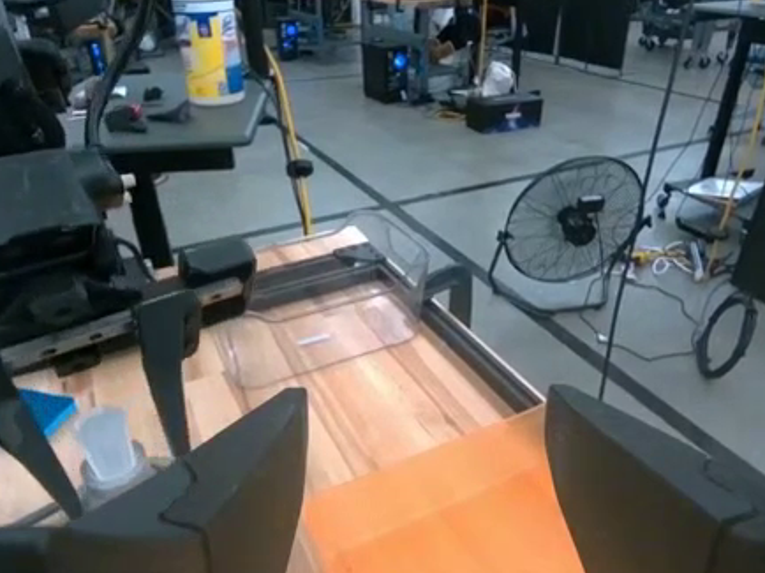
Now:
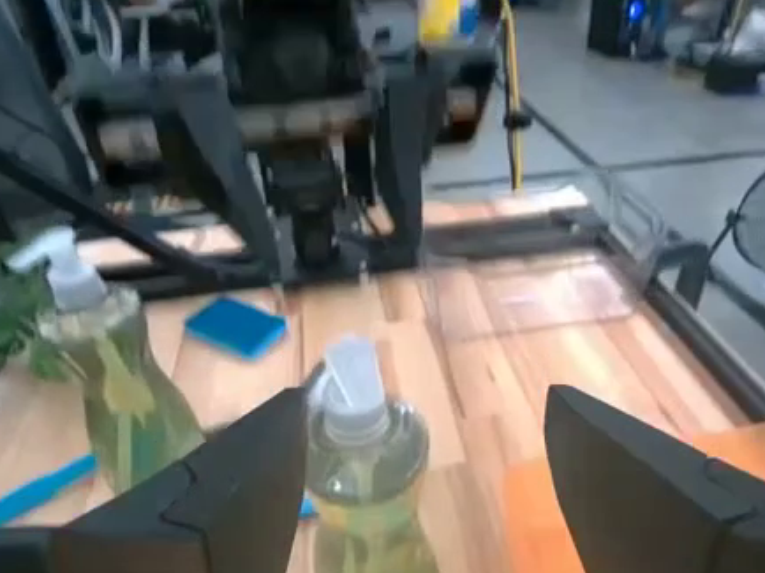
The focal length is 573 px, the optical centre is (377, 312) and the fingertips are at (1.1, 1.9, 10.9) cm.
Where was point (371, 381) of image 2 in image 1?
[123, 451]
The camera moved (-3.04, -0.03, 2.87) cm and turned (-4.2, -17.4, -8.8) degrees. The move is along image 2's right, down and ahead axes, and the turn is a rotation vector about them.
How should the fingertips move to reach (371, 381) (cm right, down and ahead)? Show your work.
In image 1: (123, 451)
Lens distortion: small
With the camera's turn undone = (123, 451) rotated by (4.2, 17.4, 8.8) degrees = (300, 374)
Parallax in x = 300 - 371 = -71 px
Pixels from centre = 300 - 377 = -77 px
Depth = (focal length * move right - pixels from centre * move ahead) / parallax = (573 * (-3.04) - (-77) * 2.87) / (-71) = (-1741.92 - (-220.99)) / (-71) = -1520.93 / (-71) = 21.4 cm
Right of the camera = (x - centre x) * depth / focal length = (371 - 377) * 21.4 / 573 = -0.2 cm
Down from the camera = (y - centre y) * depth / focal length = (381 - 312) * 21.4 / 573 = 2.6 cm
Offset = (right, down, depth) - fingertips = (-0.2, 2.6, 21.4) - (1.1, 1.9, 10.9) = (-1.3, 0.7, 10.5) cm
Between the fingers? no
